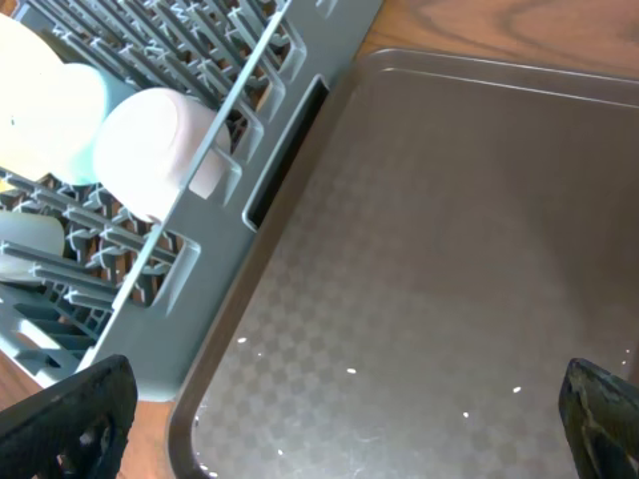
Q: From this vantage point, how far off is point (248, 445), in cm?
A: I'd estimate 33cm.
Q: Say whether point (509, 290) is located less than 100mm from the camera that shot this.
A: Nope
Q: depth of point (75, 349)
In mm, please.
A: 380mm or so.
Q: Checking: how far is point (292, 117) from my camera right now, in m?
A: 0.38m or so.
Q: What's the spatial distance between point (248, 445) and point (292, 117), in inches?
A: Roughly 11in in a straight line.
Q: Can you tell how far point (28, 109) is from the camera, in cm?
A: Looks like 41cm.
